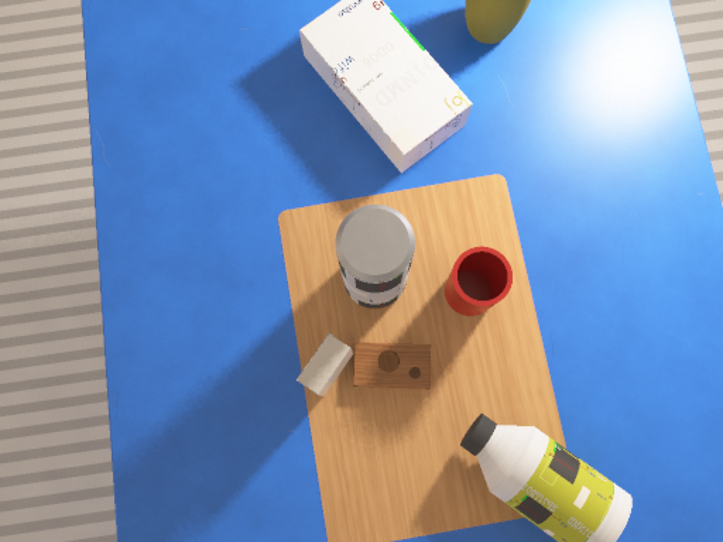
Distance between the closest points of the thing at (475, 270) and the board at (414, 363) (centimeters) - 3.6 centimeters
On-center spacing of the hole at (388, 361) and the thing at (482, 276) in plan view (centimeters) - 9.1 centimeters
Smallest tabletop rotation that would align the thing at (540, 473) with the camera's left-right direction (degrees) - 36 deg
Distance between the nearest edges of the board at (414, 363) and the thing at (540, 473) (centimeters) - 4.2 centimeters
